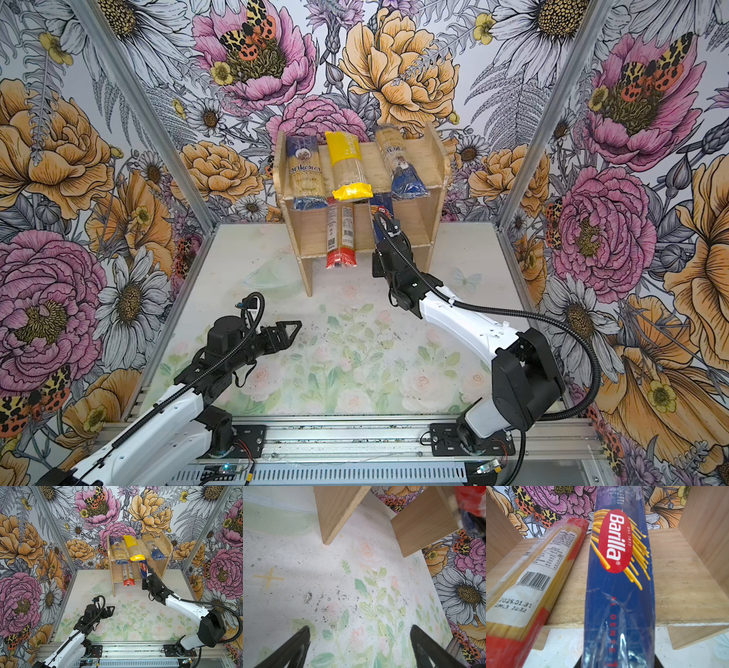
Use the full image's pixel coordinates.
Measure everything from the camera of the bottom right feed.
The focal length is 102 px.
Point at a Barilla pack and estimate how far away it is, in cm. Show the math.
Location: (620, 580)
Opposite edges: (587, 576), (652, 578)
Apparent size = √((652 − 587)² + (578 − 576)²) = 65 px
Physical size ≈ 5.0 cm
Distance = focal length × physical size / apparent size = 102 × 5.0 / 65 = 7.8 cm
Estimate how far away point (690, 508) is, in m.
0.185
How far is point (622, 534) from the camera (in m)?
0.093
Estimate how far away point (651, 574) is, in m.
0.083
